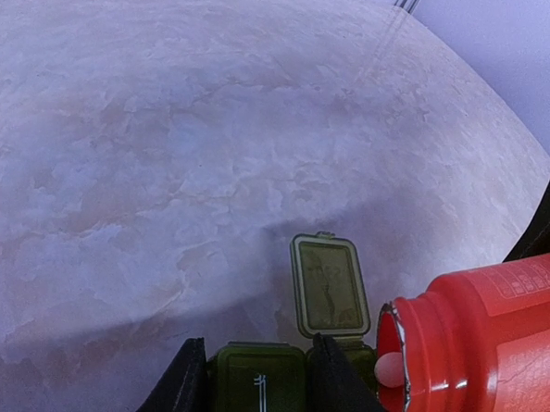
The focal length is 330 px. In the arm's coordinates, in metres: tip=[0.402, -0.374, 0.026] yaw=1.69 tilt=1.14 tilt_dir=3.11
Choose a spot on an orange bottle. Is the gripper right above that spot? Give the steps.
Orange bottle: at (472, 337)
Going straight down, the gripper lands at: (258, 352)
Offset right in the image ≈ 0.034 m
Offset up in the image ≈ -0.010 m (measured parallel to the ground, though from here the point appears above the landing spot)
Image right, in the arm's axes = (cos(yaw), sin(yaw)) = (cos(1.69), sin(1.69)) = (-0.119, 0.993)
Image up, in the arm's axes = (-sin(yaw), cos(yaw)) = (-0.993, -0.119)
Move = offset right × image right + offset up × image up = 0.034 × (-0.119, 0.993) + (-0.010) × (-0.993, -0.119) = (0.006, 0.035) m
Goal = tip + move = (0.402, -0.374) + (0.006, 0.035) = (0.408, -0.339) m
Distance to move = √(0.006² + 0.035²) = 0.036 m
Lined up (within 0.02 m)? 0.036 ≥ 0.02, so no
